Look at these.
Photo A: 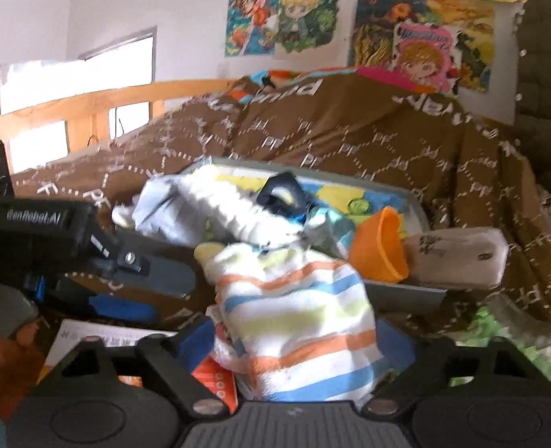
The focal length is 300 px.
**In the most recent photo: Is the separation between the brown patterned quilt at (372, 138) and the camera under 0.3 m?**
no

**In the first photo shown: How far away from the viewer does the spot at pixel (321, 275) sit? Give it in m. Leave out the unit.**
0.219

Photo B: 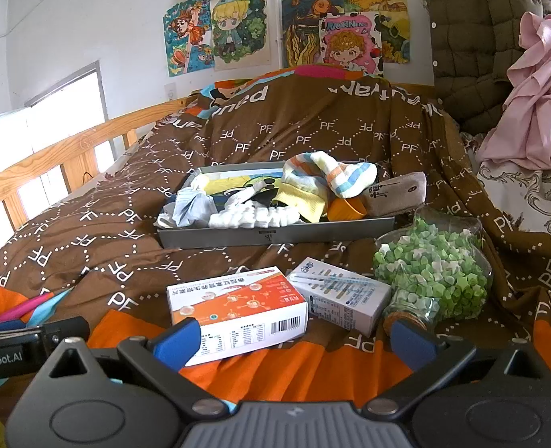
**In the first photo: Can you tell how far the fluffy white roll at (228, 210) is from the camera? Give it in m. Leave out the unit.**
0.264

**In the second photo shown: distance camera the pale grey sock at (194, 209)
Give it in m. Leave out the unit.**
0.434

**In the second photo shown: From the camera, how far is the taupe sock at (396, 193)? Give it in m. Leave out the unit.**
0.401

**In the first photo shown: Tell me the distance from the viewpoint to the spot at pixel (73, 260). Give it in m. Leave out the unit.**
0.121

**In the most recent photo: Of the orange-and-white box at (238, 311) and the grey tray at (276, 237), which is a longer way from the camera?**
grey tray

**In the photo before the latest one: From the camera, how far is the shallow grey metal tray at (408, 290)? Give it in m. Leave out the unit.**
0.239

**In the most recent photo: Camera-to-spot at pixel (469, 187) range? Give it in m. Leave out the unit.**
0.430

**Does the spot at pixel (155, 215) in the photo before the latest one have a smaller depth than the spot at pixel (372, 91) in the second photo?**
yes

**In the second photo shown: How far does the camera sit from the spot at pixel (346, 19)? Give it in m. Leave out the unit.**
0.985

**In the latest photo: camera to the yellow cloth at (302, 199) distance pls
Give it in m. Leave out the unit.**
0.420

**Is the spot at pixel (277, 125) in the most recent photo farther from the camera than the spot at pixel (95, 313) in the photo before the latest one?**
yes

